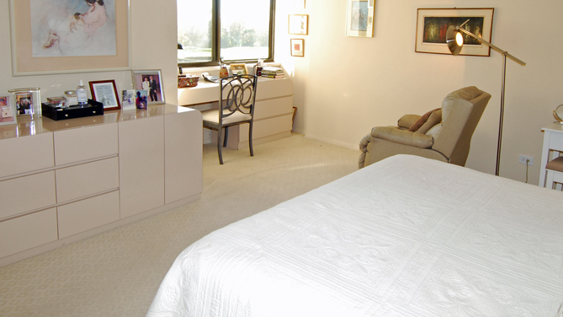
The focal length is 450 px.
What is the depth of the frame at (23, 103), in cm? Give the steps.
Edge pixels: (8, 91), (40, 91)
Actual span ≈ 21.5 cm
Apparent span = 40 - 8 = 32 px
Distance from the camera = focal length * actual span / apparent span = 450 * 21.5 / 32 = 302.3 cm
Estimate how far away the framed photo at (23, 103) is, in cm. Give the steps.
Edge pixels: (9, 91), (40, 91)
Actual span ≈ 21.3 cm
Apparent span = 40 - 9 = 31 px
Distance from the camera = focal length * actual span / apparent span = 450 * 21.3 / 31 = 309.2 cm
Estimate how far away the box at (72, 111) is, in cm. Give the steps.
Edge pixels: (41, 112), (103, 107)
Actual span ≈ 43.4 cm
Apparent span = sqrt((103 - 41)^2 + (112 - 107)^2) = 62 px
Distance from the camera = focal length * actual span / apparent span = 450 * 43.4 / 62 = 315.0 cm
